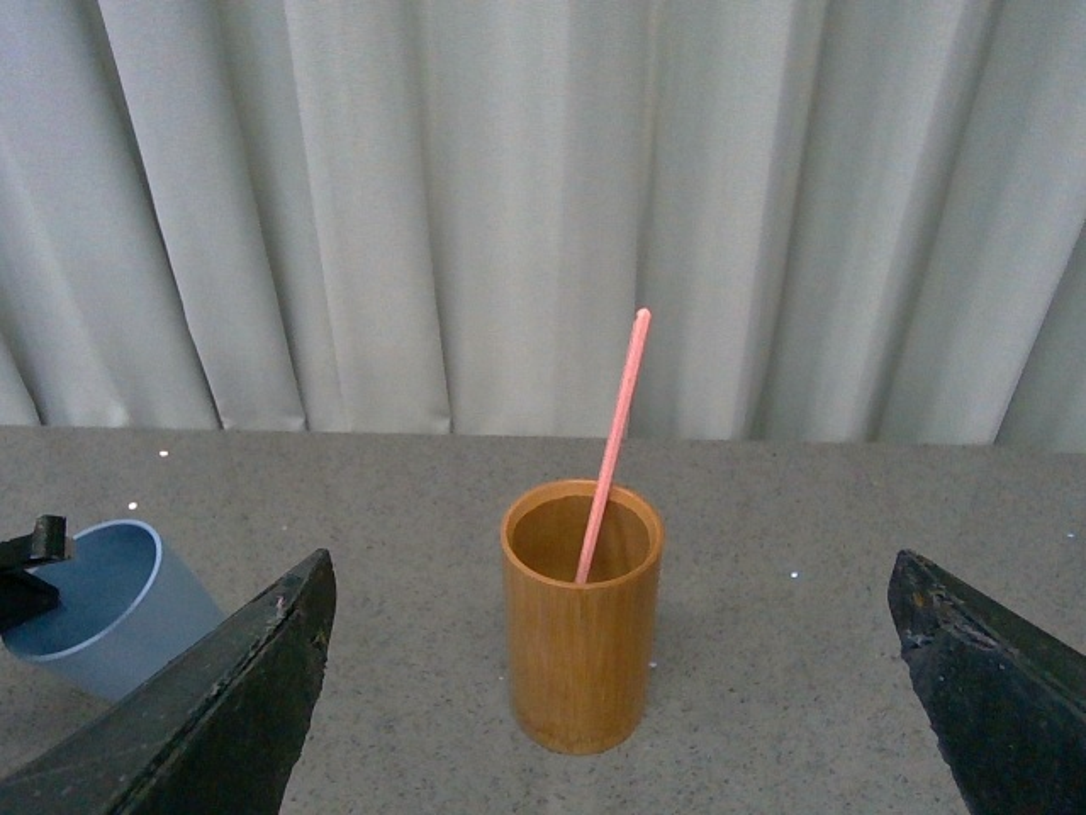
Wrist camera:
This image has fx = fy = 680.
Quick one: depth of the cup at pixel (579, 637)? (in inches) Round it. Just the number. 13
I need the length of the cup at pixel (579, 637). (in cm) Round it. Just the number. 15
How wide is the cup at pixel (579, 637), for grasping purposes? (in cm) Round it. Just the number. 7
